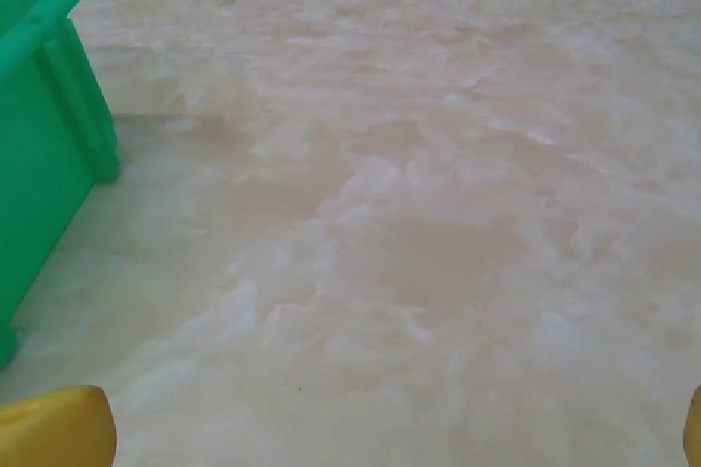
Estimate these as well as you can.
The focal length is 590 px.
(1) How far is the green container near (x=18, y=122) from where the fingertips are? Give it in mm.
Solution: 174 millimeters.
